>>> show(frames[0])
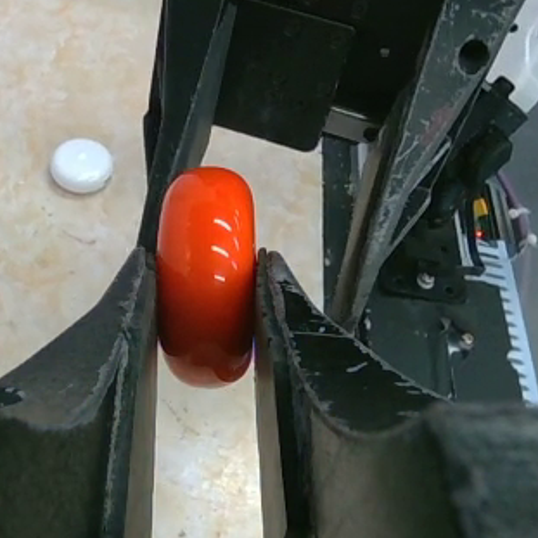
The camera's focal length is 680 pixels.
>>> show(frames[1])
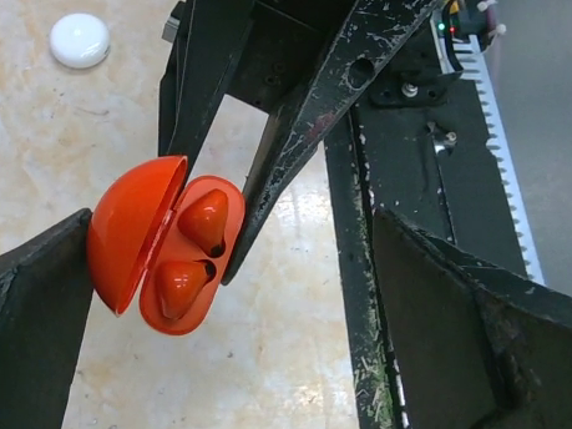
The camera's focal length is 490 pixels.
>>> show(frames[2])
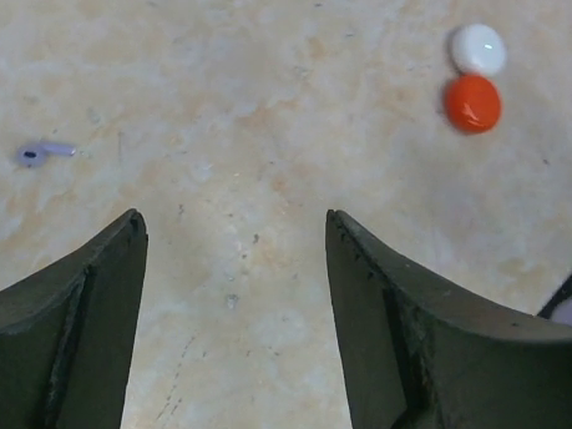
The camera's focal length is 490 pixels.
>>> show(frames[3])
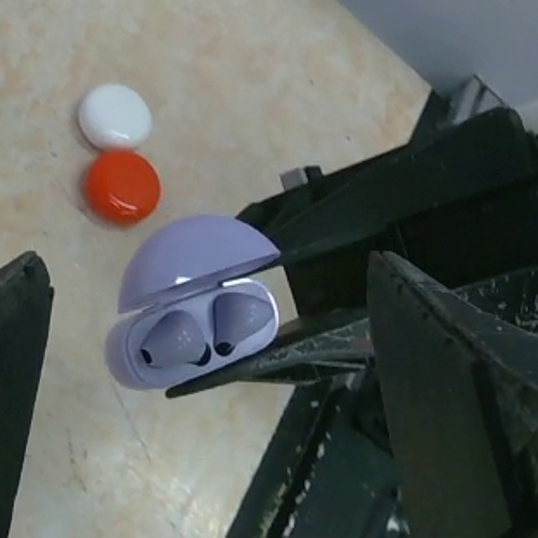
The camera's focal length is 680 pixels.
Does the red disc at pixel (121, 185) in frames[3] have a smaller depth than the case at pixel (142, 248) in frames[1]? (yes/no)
no
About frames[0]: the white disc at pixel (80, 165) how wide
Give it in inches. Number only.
1.9
